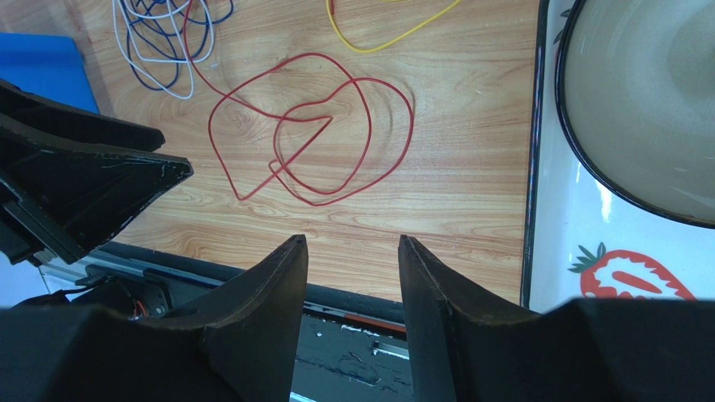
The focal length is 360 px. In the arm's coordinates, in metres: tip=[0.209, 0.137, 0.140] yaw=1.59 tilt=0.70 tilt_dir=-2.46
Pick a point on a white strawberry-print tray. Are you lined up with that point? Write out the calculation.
White strawberry-print tray: pixel (606, 250)
Spot straight below the gripper: (436, 167)
Gap right in the picture ≈ 0.110 m
Gap up in the picture ≈ -0.039 m
Picture right, in the arm's axes = (cos(yaw), sin(yaw)) = (cos(1.59), sin(1.59)) = (-0.019, 1.000)
Picture up, in the arm's axes = (-sin(yaw), cos(yaw)) = (-1.000, -0.019)
Move = gap right · picture right + gap up · picture up = 0.110 · (-0.019, 1.000) + (-0.039) · (-1.000, -0.019) = (0.037, 0.111) m
Target = tip + move = (0.209, 0.137) + (0.037, 0.111) = (0.246, 0.248) m
Distance to move = √(0.037² + 0.111²) = 0.117 m
Lined up (within 0.02 m)? 0.117 ≥ 0.02, so no
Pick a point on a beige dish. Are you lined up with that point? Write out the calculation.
Beige dish: pixel (639, 70)
Spot straight below the gripper: (436, 167)
Gap right in the picture ≈ 0.101 m
Gap up in the picture ≈ 0.065 m
Picture right, in the arm's axes = (cos(yaw), sin(yaw)) = (cos(1.59), sin(1.59)) = (-0.019, 1.000)
Picture up, in the arm's axes = (-sin(yaw), cos(yaw)) = (-1.000, -0.019)
Move = gap right · picture right + gap up · picture up = 0.101 · (-0.019, 1.000) + 0.065 · (-1.000, -0.019) = (-0.067, 0.100) m
Target = tip + move = (0.209, 0.137) + (-0.067, 0.100) = (0.142, 0.237) m
Distance to move = √((-0.067)² + 0.100²) = 0.120 m
Lined up (within 0.02 m)? 0.120 ≥ 0.02, so no
